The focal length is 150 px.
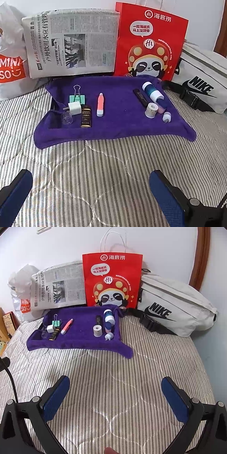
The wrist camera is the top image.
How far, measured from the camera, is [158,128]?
0.33 m

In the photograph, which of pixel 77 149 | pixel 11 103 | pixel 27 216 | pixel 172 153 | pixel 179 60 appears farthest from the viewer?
pixel 179 60

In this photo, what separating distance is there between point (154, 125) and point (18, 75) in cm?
37.4

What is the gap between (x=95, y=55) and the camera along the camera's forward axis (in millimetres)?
416

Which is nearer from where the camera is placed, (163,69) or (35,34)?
(35,34)

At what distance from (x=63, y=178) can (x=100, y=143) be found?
4.39 inches

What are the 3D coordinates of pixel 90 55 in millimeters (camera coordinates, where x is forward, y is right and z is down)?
(412, -63, -175)

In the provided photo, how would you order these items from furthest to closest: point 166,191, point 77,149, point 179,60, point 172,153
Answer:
point 179,60 → point 172,153 → point 77,149 → point 166,191

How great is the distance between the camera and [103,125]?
34.6 centimetres

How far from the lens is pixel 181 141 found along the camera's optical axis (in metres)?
0.35

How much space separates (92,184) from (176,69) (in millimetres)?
483

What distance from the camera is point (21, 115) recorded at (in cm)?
34.4

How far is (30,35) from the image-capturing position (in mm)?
304

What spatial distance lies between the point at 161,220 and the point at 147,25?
0.49 m

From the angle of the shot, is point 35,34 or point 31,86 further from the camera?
point 31,86

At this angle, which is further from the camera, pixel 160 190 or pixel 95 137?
pixel 95 137

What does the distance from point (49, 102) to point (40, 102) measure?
3.0 centimetres

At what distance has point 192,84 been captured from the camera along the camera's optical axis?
48.3 cm

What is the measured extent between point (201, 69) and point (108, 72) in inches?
13.20

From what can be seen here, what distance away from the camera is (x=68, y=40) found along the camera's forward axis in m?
0.37

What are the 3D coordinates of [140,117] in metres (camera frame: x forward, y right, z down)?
(0.386, 0.073, 0.010)

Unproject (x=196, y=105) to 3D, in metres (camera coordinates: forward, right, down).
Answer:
(0.454, 0.294, -0.034)

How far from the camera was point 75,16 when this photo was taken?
0.33 m
